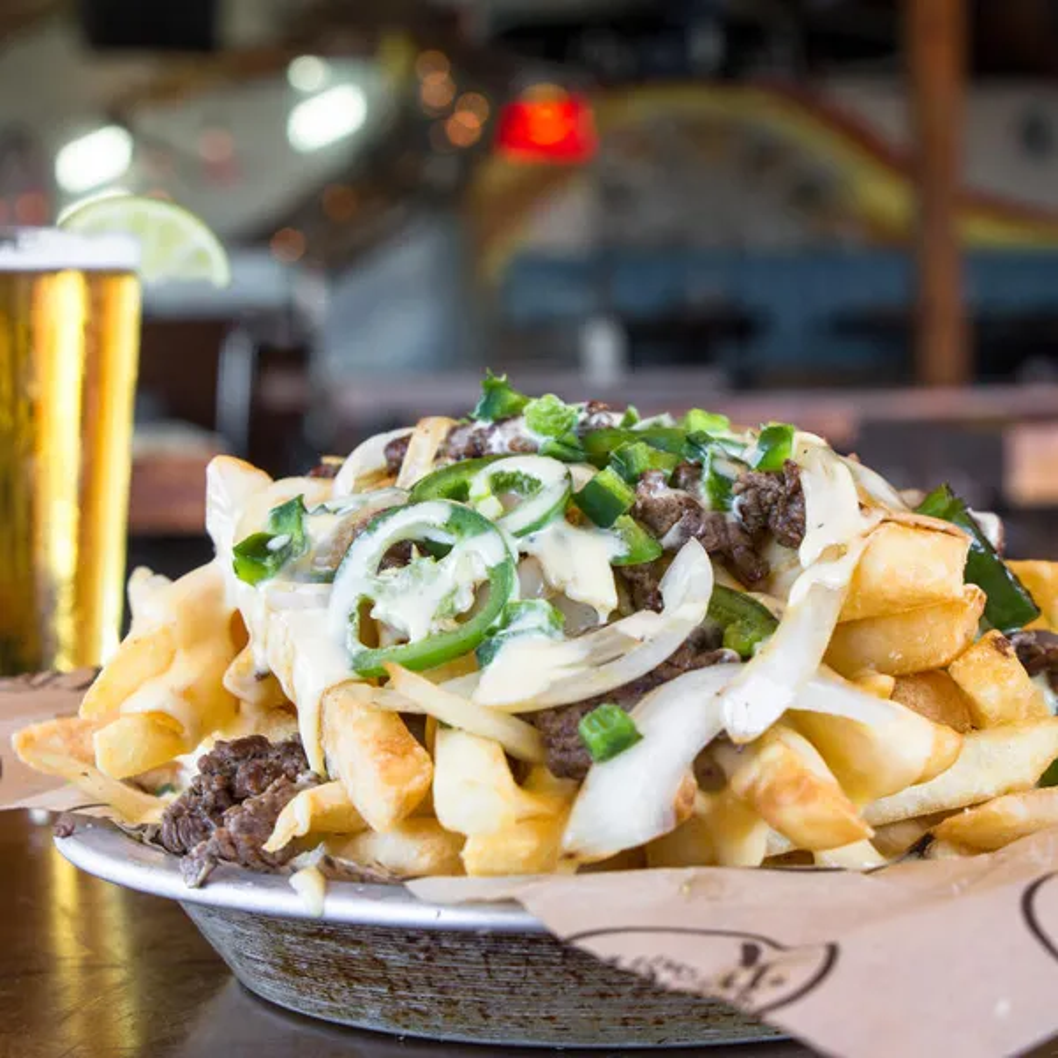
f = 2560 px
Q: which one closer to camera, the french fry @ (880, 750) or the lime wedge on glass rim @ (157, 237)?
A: The french fry
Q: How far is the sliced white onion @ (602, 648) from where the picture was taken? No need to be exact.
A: 53cm
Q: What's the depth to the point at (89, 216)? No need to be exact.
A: 82cm
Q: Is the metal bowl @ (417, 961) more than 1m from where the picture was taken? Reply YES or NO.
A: NO
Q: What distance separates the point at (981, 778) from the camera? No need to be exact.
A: 54cm
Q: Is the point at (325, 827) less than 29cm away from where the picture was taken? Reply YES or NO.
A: NO
